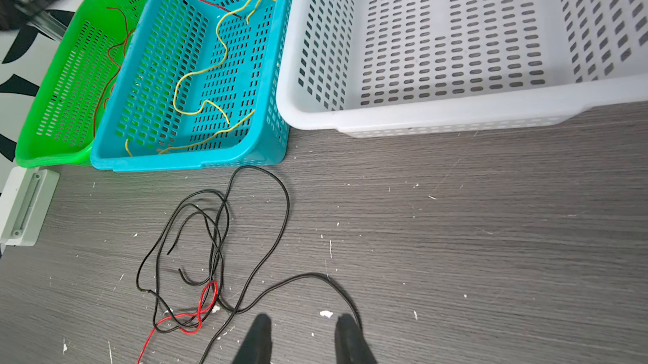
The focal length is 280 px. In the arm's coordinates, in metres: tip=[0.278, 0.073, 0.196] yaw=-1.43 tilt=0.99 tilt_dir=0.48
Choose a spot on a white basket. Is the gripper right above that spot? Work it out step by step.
White basket: pixel (464, 19)
Spot straight below the gripper: (406, 317)
Offset right in the image ≈ 0.100 m
Offset up in the image ≈ 0.270 m
Image right, in the arm's axes = (cos(yaw), sin(yaw)) = (cos(-1.43), sin(-1.43)) = (0.140, -0.990)
Image up, in the arm's axes = (-sin(yaw), cos(yaw)) = (0.990, 0.140)
Move = offset right × image right + offset up × image up = 0.100 × (0.140, -0.990) + 0.270 × (0.990, 0.140) = (0.281, -0.061) m
Target = tip + move = (0.278, 0.073) + (0.281, -0.061) = (0.559, 0.012) m
Length of the move = √(0.281² + (-0.061)²) = 0.288 m
Lined up (within 0.02 m)? 0.288 ≥ 0.02, so no
